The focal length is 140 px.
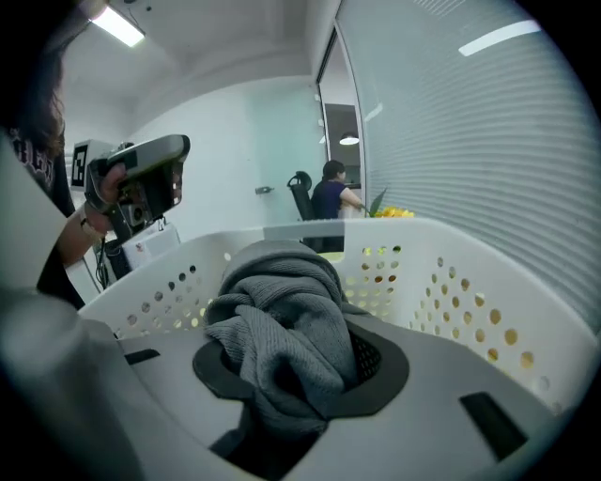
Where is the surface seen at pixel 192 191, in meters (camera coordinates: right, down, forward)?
(-1.505, -0.675, 1.616)

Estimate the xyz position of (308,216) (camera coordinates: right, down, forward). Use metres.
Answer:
(0.065, -0.214, 1.272)

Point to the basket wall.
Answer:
(451, 282)

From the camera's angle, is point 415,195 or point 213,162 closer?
point 415,195

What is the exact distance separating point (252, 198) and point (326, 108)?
1667 millimetres

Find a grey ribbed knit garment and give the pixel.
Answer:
[282, 310]

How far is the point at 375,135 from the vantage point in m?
0.608

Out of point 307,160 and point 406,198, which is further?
point 307,160

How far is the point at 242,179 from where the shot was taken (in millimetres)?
1644

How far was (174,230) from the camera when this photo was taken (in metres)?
1.664

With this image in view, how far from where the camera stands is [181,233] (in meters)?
1.813

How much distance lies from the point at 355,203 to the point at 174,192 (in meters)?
1.233

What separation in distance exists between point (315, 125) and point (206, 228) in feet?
6.613

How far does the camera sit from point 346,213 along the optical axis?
1.286 m

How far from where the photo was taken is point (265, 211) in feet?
5.995

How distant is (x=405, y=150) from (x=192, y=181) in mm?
2244

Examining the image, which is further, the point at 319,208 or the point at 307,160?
the point at 307,160

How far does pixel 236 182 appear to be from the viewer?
1.650m

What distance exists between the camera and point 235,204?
175.6cm
